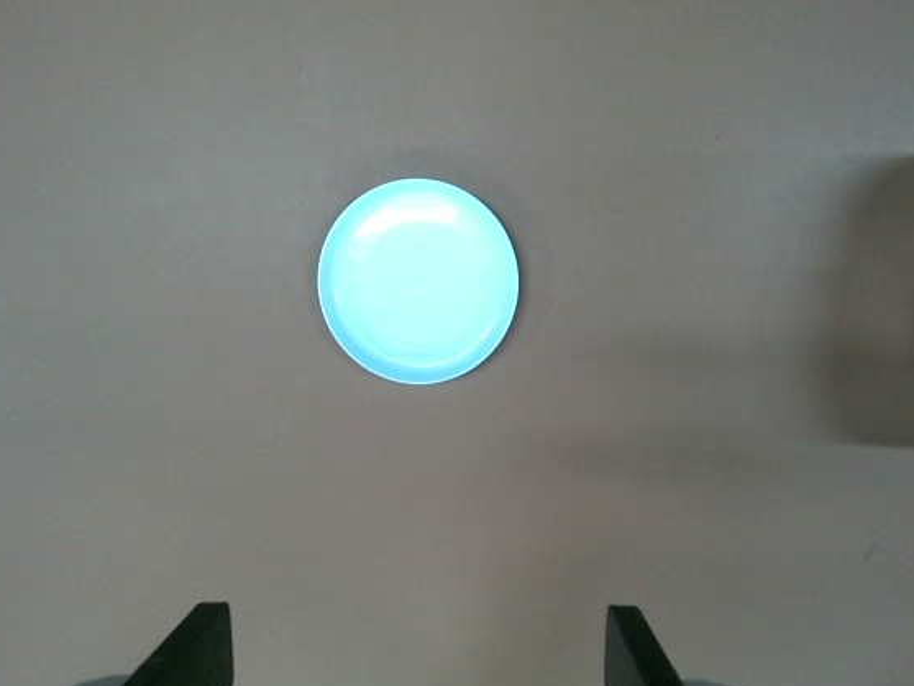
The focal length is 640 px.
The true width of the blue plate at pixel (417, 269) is 18.3 centimetres.
